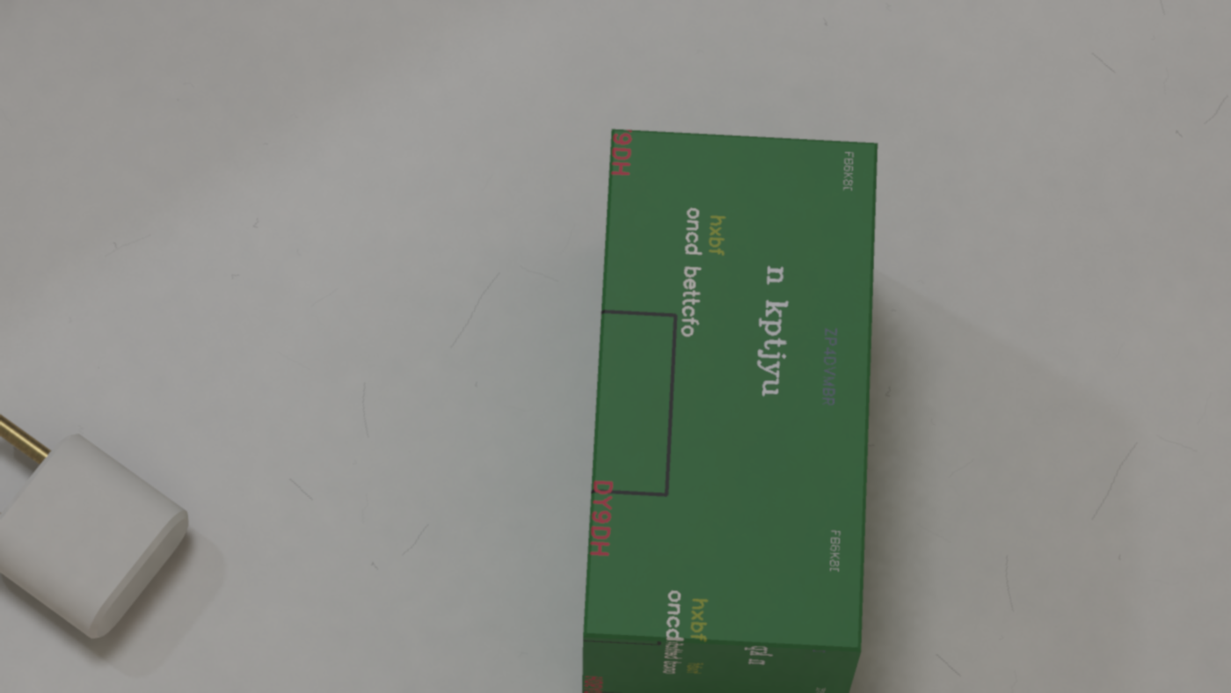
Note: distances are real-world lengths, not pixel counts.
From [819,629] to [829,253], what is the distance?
3.39 inches

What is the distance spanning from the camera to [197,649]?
920 millimetres

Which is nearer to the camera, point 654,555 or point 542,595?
point 654,555

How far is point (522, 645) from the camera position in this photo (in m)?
0.921

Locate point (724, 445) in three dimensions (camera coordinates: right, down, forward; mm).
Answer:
(24, 22, 857)

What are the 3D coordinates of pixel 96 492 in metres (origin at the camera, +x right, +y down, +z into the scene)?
(-0.121, 0.034, 0.913)

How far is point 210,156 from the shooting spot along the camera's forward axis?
959 millimetres

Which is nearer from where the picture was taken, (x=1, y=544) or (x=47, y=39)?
(x=1, y=544)

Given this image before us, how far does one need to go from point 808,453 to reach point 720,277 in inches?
1.77

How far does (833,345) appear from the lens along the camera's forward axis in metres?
0.864

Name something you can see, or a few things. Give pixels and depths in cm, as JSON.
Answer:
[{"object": "box", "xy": [731, 416], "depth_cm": 85.9}]

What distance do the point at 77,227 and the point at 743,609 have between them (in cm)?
21.0

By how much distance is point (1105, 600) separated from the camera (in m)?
0.926

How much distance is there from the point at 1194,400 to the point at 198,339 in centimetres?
24.1

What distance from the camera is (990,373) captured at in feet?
3.097

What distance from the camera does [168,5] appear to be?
0.972m

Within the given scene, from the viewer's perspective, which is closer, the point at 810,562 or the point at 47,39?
the point at 810,562

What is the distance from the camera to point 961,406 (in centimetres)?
94.1
